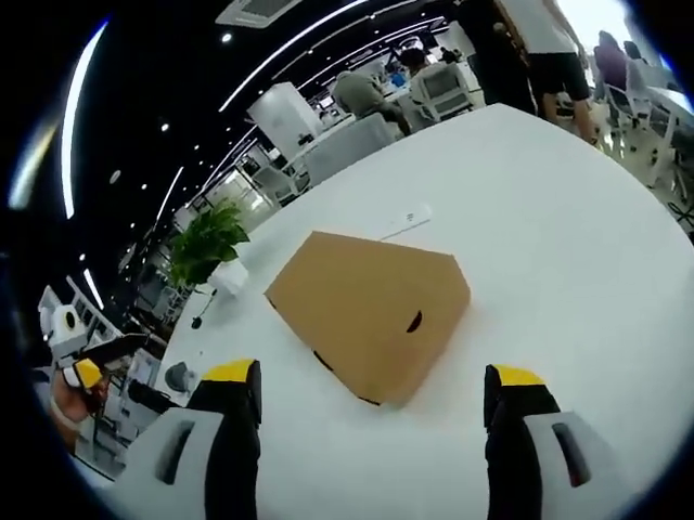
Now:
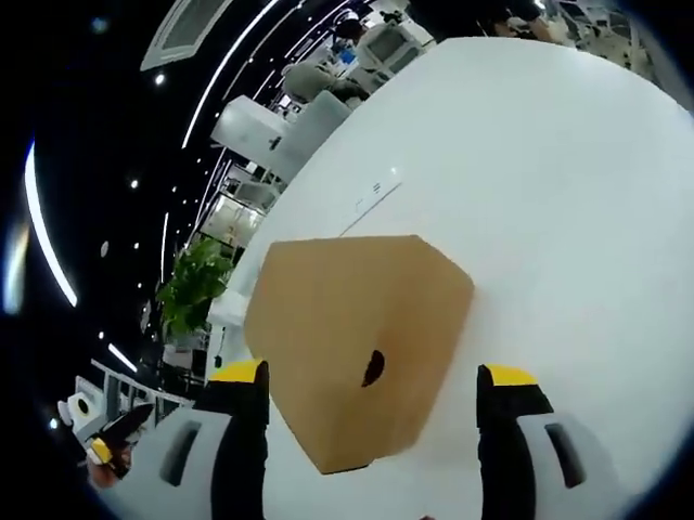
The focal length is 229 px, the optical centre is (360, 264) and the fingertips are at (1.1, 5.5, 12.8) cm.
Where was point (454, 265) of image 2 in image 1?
[465, 282]
